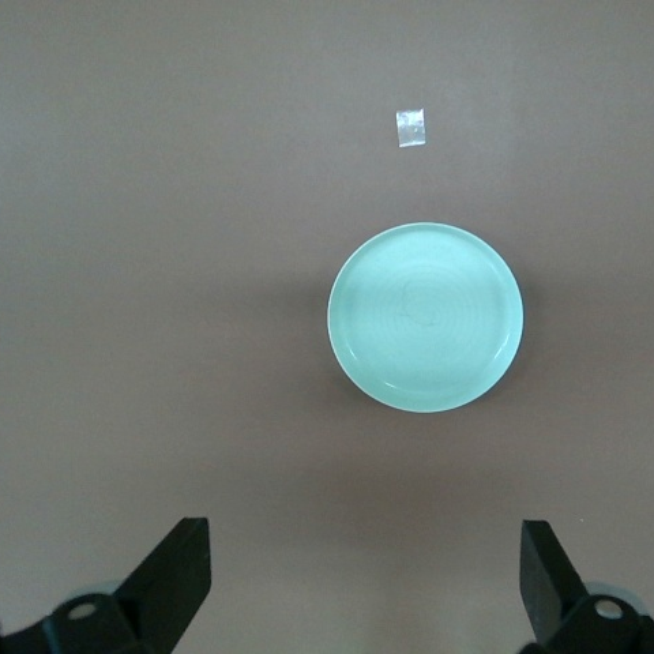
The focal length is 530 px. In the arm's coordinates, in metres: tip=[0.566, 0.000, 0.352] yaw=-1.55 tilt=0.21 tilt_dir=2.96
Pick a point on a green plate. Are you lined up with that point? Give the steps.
Green plate: pixel (425, 314)
Spot straight below the gripper: (404, 289)
Error right in the image: about 0.020 m
Error up in the image: about -0.024 m
Image right, in the arm's axes = (cos(yaw), sin(yaw)) = (cos(-1.55), sin(-1.55)) = (0.021, -1.000)
Image up, in the arm's axes = (-sin(yaw), cos(yaw)) = (1.000, 0.021)
Move = error right * image right + error up * image up = 0.020 * (0.021, -1.000) + (-0.024) * (1.000, 0.021) = (-0.024, -0.021) m
Target = tip + move = (0.566, 0.000) + (-0.024, -0.021) = (0.542, -0.021) m
Distance to move = sqrt((-0.024)^2 + (-0.021)^2) = 0.032 m
Lined up (within 0.02 m)? 0.032 >= 0.02, so no
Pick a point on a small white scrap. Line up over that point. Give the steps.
Small white scrap: pixel (410, 121)
Spot straight below the gripper: (404, 289)
Error right in the image: about 0.008 m
Error up in the image: about 0.151 m
Image right, in the arm's axes = (cos(yaw), sin(yaw)) = (cos(-1.55), sin(-1.55)) = (0.021, -1.000)
Image up, in the arm's axes = (-sin(yaw), cos(yaw)) = (1.000, 0.021)
Move = error right * image right + error up * image up = 0.008 * (0.021, -1.000) + 0.151 * (1.000, 0.021) = (0.151, -0.005) m
Target = tip + move = (0.566, 0.000) + (0.151, -0.005) = (0.717, -0.005) m
Distance to move = sqrt(0.151^2 + (-0.005)^2) = 0.151 m
Lined up before the move (within 0.02 m)? 0.151 >= 0.02, so no
